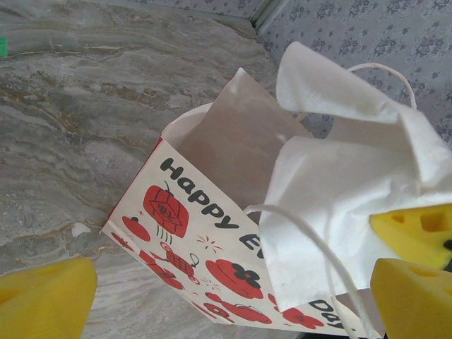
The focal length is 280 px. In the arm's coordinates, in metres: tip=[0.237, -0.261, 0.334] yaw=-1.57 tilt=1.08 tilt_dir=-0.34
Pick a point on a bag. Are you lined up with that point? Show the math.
Bag: pixel (179, 220)
Going straight down, the gripper lands at: (92, 314)
Gap right in the picture ~ 0.024 m
Gap up in the picture ~ 0.062 m
Picture right, in the arm's axes = (cos(yaw), sin(yaw)) = (cos(-1.57), sin(-1.57)) = (0.001, -1.000)
Picture up, in the arm's axes = (-sin(yaw), cos(yaw)) = (1.000, 0.001)
Move = gap right * picture right + gap up * picture up = 0.024 * (0.001, -1.000) + 0.062 * (1.000, 0.001) = (0.062, -0.024) m
Target = tip + move = (0.237, -0.261) + (0.062, -0.024) = (0.299, -0.285) m
Distance to move = sqrt(0.062**2 + (-0.024)**2) = 0.066 m
Lined up (within 0.02 m)? 0.066 >= 0.02, so no
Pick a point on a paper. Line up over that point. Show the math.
Paper: pixel (383, 162)
Going straight down, the gripper lands at: (92, 314)
Gap right in the picture ~ 0.071 m
Gap up in the picture ~ 0.055 m
Picture right, in the arm's axes = (cos(yaw), sin(yaw)) = (cos(-1.57), sin(-1.57)) = (0.001, -1.000)
Picture up, in the arm's axes = (-sin(yaw), cos(yaw)) = (1.000, 0.001)
Move = gap right * picture right + gap up * picture up = 0.071 * (0.001, -1.000) + 0.055 * (1.000, 0.001) = (0.055, -0.071) m
Target = tip + move = (0.237, -0.261) + (0.055, -0.071) = (0.292, -0.332) m
Distance to move = sqrt(0.055**2 + (-0.071)**2) = 0.090 m
Already lined up (within 0.02 m)? 0.090 >= 0.02, so no
